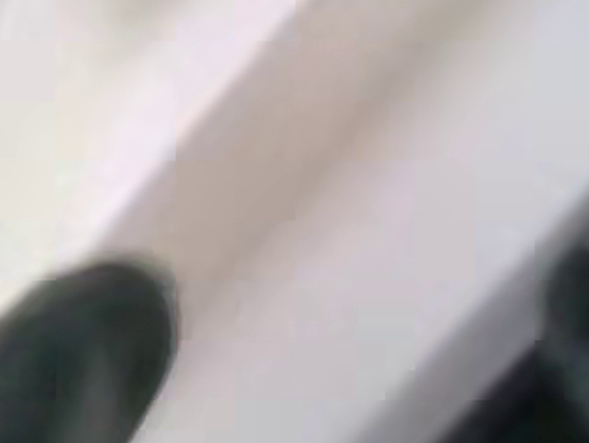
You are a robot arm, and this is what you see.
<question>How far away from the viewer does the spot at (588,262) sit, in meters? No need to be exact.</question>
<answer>Approx. 0.09 m</answer>
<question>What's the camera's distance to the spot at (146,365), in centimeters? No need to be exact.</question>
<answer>Approx. 9 cm</answer>
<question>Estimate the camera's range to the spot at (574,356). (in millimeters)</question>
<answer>Approx. 90 mm</answer>
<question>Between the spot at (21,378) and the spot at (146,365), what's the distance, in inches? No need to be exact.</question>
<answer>Approx. 1 in</answer>
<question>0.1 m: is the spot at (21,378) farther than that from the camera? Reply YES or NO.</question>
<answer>NO</answer>
